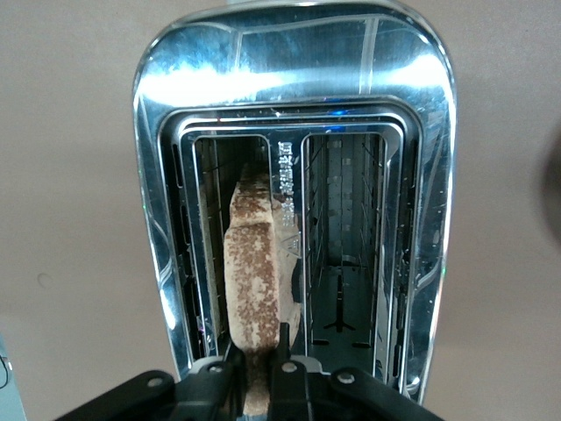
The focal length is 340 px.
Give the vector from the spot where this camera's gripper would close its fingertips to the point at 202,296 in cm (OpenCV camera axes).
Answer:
(-3.4, -1.7, 2.2)

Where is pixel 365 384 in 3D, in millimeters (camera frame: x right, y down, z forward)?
(26, 53, 106)

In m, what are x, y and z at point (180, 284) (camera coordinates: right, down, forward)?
(-0.056, 0.038, 0.183)

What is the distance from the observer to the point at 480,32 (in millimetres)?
281

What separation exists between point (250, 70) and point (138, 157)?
72 mm

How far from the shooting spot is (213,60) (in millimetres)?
145

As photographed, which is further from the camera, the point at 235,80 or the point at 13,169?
the point at 13,169

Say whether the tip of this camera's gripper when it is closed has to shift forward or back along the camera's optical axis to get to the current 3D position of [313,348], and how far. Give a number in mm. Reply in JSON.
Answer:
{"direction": "forward", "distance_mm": 35}

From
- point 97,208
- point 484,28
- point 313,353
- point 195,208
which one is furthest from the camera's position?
point 97,208

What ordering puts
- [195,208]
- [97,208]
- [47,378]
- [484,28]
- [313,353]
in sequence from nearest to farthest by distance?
[195,208], [313,353], [484,28], [97,208], [47,378]

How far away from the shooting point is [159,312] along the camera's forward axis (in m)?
0.422

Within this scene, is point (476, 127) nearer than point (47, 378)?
Yes

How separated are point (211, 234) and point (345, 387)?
102 mm

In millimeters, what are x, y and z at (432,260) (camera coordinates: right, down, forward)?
(71, 22, 161)

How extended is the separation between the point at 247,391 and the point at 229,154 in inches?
4.41

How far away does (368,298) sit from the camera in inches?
7.64

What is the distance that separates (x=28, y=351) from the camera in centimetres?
48.1

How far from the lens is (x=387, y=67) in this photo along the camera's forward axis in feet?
0.443

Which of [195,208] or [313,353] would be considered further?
[313,353]

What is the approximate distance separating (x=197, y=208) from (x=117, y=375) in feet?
1.377

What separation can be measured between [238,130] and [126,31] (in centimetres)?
25.7

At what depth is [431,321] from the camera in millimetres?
172

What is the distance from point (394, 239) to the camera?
6.27 inches

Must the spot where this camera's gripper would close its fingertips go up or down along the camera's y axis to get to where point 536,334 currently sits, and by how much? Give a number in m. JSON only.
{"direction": "down", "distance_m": 0.064}

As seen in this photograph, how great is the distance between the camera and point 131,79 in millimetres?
338

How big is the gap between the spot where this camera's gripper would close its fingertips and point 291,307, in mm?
25

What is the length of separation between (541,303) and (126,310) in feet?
1.545
